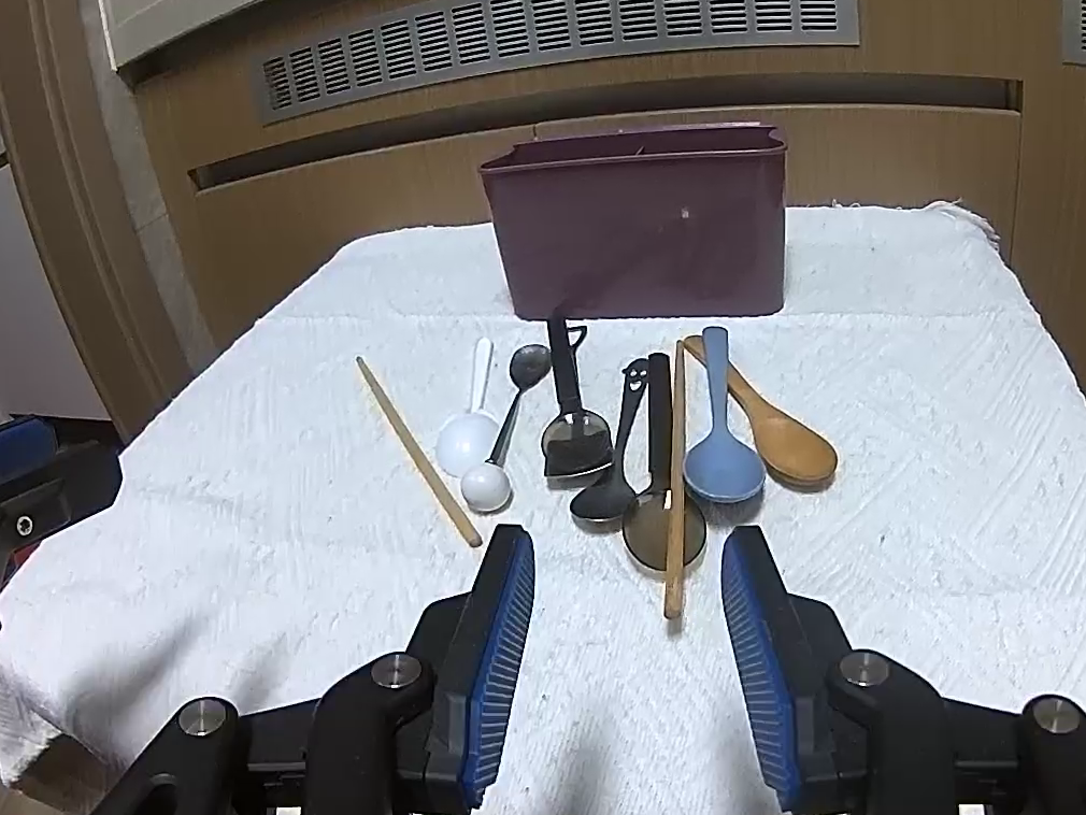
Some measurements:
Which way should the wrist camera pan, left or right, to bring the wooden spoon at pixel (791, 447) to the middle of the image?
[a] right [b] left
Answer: a
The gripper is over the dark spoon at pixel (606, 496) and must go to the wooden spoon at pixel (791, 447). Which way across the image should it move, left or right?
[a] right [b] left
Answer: a
